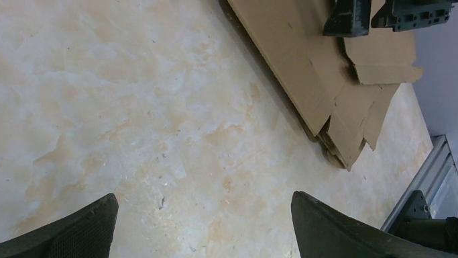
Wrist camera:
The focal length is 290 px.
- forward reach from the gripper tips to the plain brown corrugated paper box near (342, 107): 21.1 cm
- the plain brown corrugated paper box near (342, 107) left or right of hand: Right
